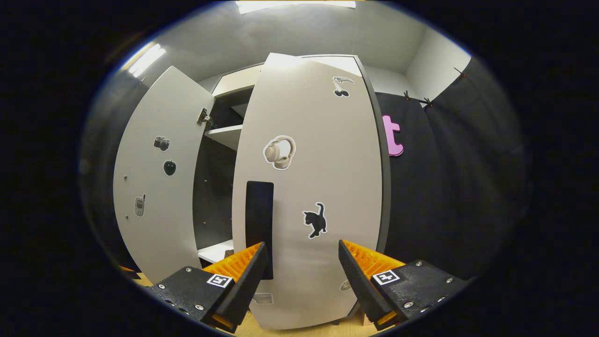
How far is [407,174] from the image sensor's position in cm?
65.7

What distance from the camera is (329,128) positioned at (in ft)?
0.845

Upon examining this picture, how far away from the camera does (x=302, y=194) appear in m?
0.236

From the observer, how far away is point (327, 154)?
0.818ft

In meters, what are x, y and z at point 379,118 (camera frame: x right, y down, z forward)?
(0.170, -0.130, 0.268)

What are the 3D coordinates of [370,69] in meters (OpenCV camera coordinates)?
(0.982, -1.630, 1.416)

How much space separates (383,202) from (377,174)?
0.060 m

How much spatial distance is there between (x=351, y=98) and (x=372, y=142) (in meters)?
0.121

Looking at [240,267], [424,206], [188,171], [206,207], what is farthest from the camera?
[424,206]

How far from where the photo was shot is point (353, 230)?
0.230 m

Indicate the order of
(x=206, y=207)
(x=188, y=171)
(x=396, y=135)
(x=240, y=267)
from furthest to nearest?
(x=396, y=135) → (x=206, y=207) → (x=188, y=171) → (x=240, y=267)

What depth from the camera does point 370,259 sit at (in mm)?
96

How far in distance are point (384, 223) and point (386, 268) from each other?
17.8 centimetres

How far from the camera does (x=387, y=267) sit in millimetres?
76

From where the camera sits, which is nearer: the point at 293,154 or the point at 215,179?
the point at 293,154

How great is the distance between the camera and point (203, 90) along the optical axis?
33.6 cm

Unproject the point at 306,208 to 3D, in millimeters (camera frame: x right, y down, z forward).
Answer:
(10, 66, 234)

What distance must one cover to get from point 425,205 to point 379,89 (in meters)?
1.522

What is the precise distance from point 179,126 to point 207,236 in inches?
16.55

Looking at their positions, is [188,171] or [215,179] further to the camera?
[215,179]

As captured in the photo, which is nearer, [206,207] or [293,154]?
[293,154]

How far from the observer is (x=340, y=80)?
11.35 inches

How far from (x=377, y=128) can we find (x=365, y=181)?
12.9cm
